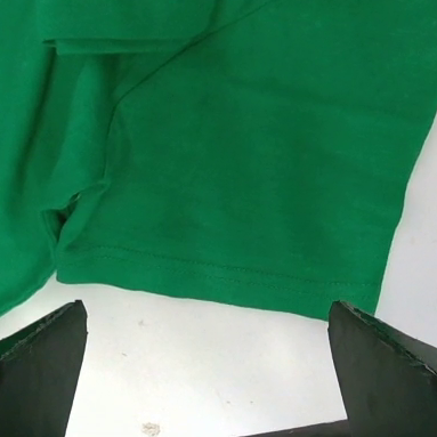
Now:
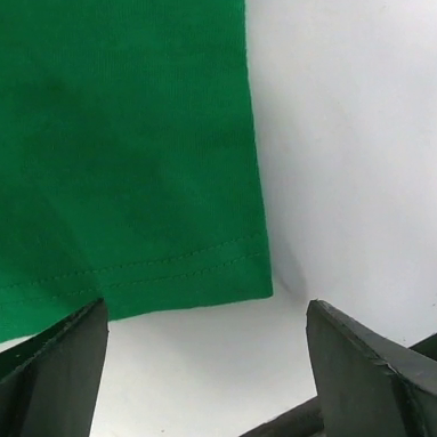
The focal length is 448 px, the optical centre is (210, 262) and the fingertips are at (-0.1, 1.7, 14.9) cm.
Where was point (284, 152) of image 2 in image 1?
[410, 242]
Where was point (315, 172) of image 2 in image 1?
[425, 260]
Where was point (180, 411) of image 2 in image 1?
[269, 393]
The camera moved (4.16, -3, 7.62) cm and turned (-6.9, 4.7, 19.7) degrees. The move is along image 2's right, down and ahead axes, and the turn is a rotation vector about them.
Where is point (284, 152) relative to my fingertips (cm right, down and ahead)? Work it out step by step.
In image 1: (410, 242)
Lens distortion: small
With the camera's turn undone = (410, 242) rotated by (6.9, -4.7, -19.7) degrees = (345, 130)
Parallax in x = 345 - 284 = 61 px
Pixels from centre = 345 - 210 = 135 px
Depth = (focal length * move right - pixels from centre * move ahead) / parallax = (448 * 4.16 - 135 * 7.62) / 61 = (1863.68 - 1028.7) / 61 = 834.98 / 61 = 13.7 cm
Right of the camera = (x - centre x) * depth / focal length = (284 - 210) * 13.7 / 448 = 2.3 cm
Down from the camera = (y - centre y) * depth / focal length = (152 - 262) * 13.7 / 448 = -3.4 cm
Offset = (right, down, depth) - fingertips = (2.3, -3.4, 13.7) - (-0.1, 1.7, 14.9) = (2.4, -5.1, -1.2) cm
Would the fingertips close on that exact spot? no
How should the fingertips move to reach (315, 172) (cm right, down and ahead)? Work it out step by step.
In image 1: (425, 260)
Lens distortion: small
With the camera's turn undone = (425, 260) rotated by (6.9, -4.7, -19.7) degrees = (363, 143)
Parallax in x = 363 - 315 = 48 px
Pixels from centre = 363 - 210 = 153 px
Depth = (focal length * move right - pixels from centre * move ahead) / parallax = (448 * 4.16 - 153 * 7.62) / 48 = (1863.68 - 1165.86) / 48 = 697.82 / 48 = 14.5 cm
Right of the camera = (x - centre x) * depth / focal length = (315 - 210) * 14.5 / 448 = 3.4 cm
Down from the camera = (y - centre y) * depth / focal length = (172 - 262) * 14.5 / 448 = -2.9 cm
Offset = (right, down, depth) - fingertips = (3.4, -2.9, 14.5) - (-0.1, 1.7, 14.9) = (3.5, -4.6, -0.4) cm
Would the fingertips close on that exact spot? no
